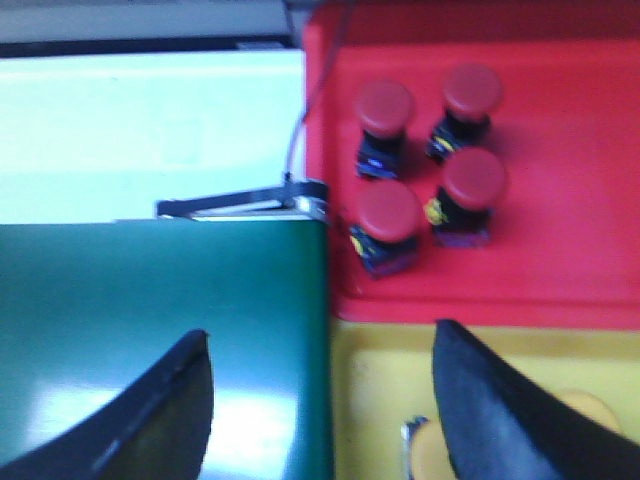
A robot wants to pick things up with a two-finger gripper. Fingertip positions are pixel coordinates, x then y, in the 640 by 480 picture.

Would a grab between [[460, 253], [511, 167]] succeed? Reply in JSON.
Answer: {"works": true}

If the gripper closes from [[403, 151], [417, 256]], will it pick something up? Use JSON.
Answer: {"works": false, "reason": "misses"}

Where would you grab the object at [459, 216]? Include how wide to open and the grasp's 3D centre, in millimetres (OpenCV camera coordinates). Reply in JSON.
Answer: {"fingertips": [[415, 162], [511, 241]], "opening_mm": 78, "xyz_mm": [92, -18, 313]}

